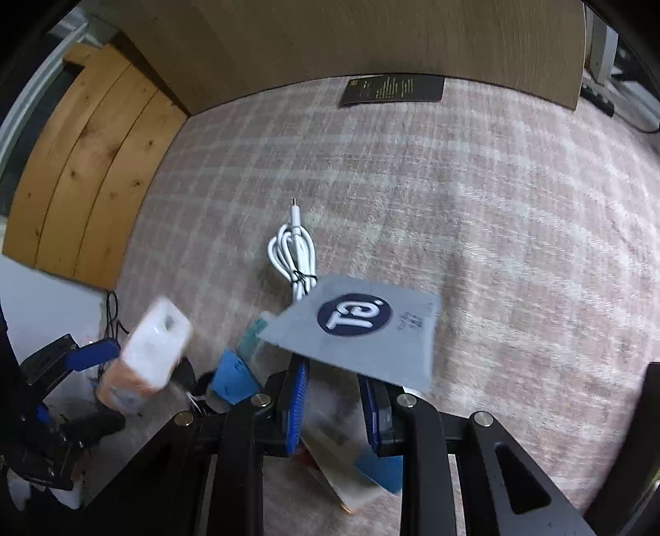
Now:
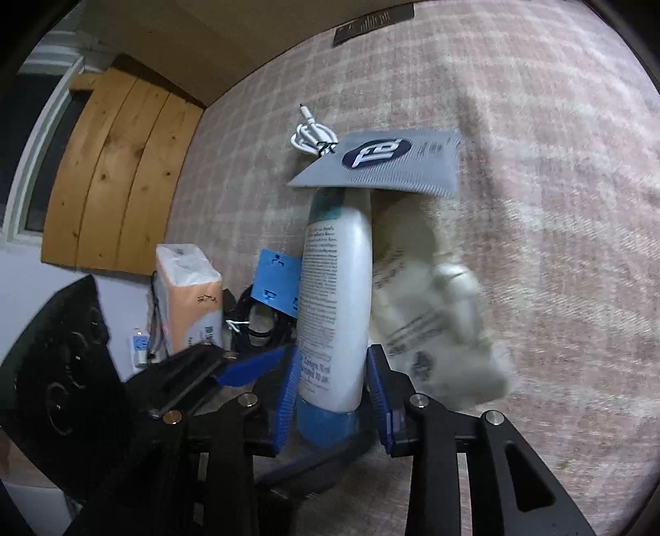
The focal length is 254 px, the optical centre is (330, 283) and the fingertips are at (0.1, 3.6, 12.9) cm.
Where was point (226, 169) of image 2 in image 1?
[196, 216]
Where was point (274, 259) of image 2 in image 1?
[236, 366]
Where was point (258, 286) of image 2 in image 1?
[219, 379]
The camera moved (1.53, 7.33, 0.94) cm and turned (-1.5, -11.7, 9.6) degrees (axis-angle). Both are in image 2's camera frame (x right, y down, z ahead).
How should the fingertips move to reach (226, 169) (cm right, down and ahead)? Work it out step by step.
In image 1: (196, 216)
Lens distortion: too large to triangulate
Estimated depth ~ 25.2 cm
Right of the camera ~ -11.9 cm
Down from the camera ~ -13.1 cm
From the fingertips = (right, down, depth) - fingertips = (-11.9, -13.1, 25.2) - (0.1, 3.6, 12.9) = (-12.0, -16.7, 12.3) cm
If I closed now, would that point be between the fingertips? no
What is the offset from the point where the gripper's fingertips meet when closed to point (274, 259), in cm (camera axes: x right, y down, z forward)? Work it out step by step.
In image 1: (236, 366)
Lens distortion: small
With the camera's turn undone = (236, 366) rotated by (1.5, 11.7, -9.6) degrees = (305, 365)
Disparity in y = 365 - 259 = 106 px
Pixels from centre = 365 - 283 = 82 px
Depth = (focal length * move down - pixels from centre * move ahead) / disparity = (254 * 7.33 - 82 * 0.94) / 106 = (1861.82 - 77.08) / 106 = 1784.74 / 106 = 16.8 cm
Right of the camera = (x - centre x) * depth / focal length = (274 - 330) * 16.8 / 254 = -3.7 cm
Down from the camera = (y - centre y) * depth / focal length = (259 - 283) * 16.8 / 254 = -1.6 cm
From the fingertips = (right, down, depth) - fingertips = (-3.7, -1.6, 16.8) - (0.1, 3.6, 12.9) = (-3.8, -5.2, 3.9) cm
If I closed now, would that point be between the fingertips? no
